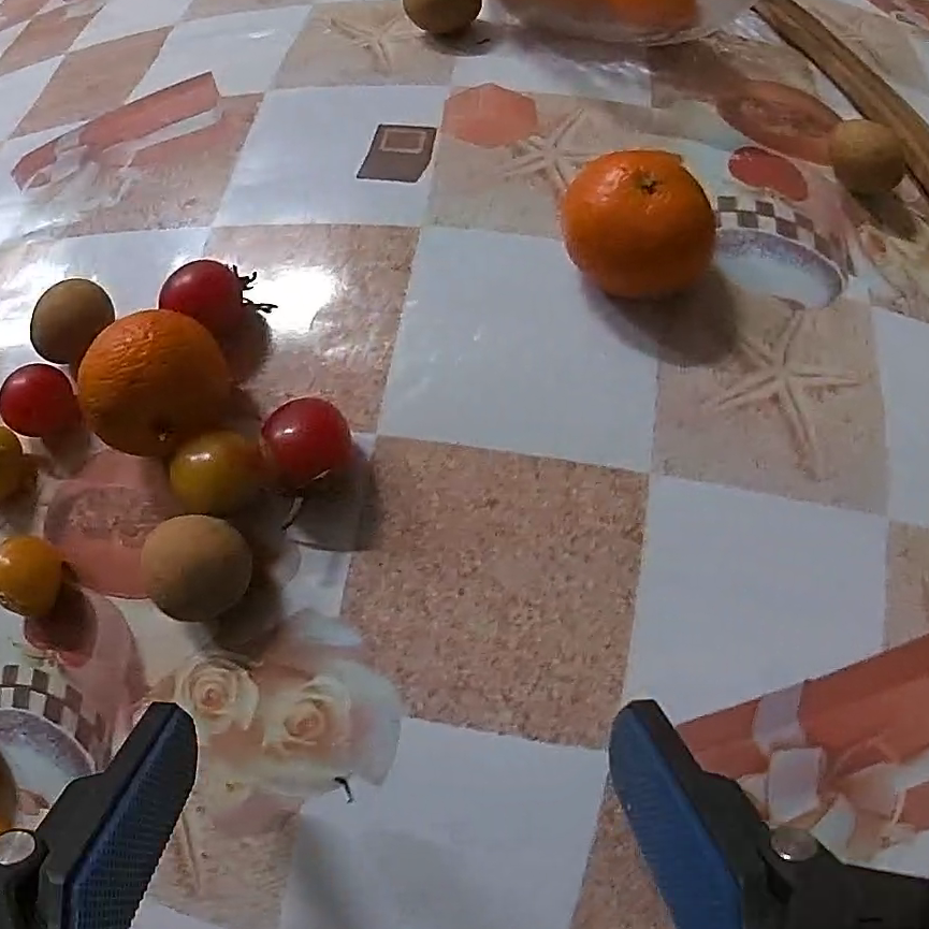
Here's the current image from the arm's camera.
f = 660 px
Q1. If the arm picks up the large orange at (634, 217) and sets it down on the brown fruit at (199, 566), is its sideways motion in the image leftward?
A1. yes

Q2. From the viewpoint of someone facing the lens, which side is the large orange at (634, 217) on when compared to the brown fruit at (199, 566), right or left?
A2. left

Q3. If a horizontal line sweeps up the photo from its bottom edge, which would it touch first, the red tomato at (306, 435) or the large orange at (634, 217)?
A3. the red tomato

